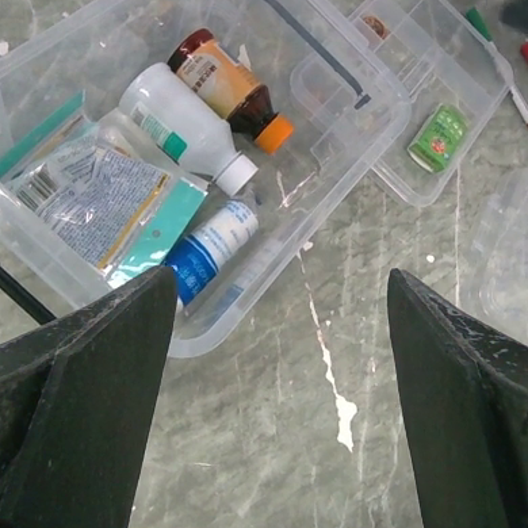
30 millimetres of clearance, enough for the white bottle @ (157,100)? no
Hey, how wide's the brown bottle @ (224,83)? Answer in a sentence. Measured across, the brown bottle @ (224,83) comes to 39 millimetres.
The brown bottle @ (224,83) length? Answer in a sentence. The object referred to as the brown bottle @ (224,83) is roughly 99 millimetres long.
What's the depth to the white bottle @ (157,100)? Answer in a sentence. Looking through the camera, the white bottle @ (157,100) is about 352 millimetres away.
